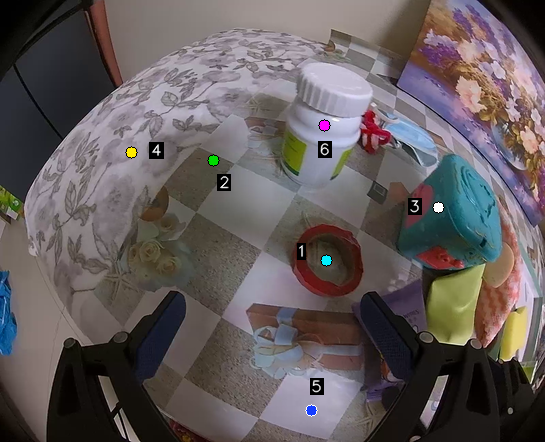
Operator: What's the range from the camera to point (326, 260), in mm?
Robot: 168
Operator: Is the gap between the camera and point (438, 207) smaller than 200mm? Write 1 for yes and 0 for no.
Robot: 1
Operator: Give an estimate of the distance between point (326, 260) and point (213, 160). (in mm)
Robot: 145
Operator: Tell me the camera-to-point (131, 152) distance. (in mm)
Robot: 198
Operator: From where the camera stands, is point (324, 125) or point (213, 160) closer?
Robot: point (324, 125)
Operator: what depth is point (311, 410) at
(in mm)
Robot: 123
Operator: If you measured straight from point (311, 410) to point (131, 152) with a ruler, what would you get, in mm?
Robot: 327
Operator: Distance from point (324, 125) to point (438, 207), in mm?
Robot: 102
